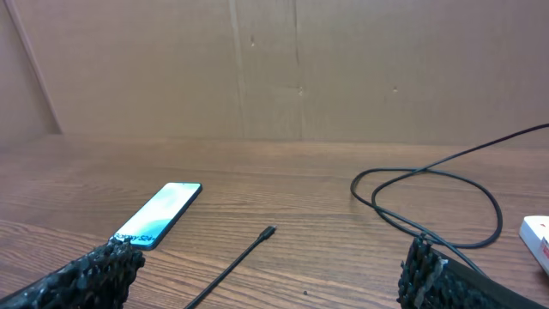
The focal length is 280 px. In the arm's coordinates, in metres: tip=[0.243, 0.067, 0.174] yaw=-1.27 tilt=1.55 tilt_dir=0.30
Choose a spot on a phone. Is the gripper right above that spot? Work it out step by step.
Phone: at (147, 227)
Going straight down, the gripper lands: below the image
Error right in the image ≈ -0.203 m
Error up in the image ≈ 0.247 m
Image right, in the arm's axes = (cos(yaw), sin(yaw)) = (cos(-1.27), sin(-1.27)) = (0.296, -0.955)
Image up, in the arm's axes = (-sin(yaw), cos(yaw)) = (0.955, 0.296)
Move = error right * image right + error up * image up = -0.203 * (0.296, -0.955) + 0.247 * (0.955, 0.296) = (0.176, 0.267) m
Goal = tip + move = (0.243, 0.067) + (0.176, 0.267) = (0.419, 0.334) m
Length of the move = sqrt(0.176^2 + 0.267^2) = 0.320 m
Lined up (within 0.02 m)? 0.320 >= 0.02, so no
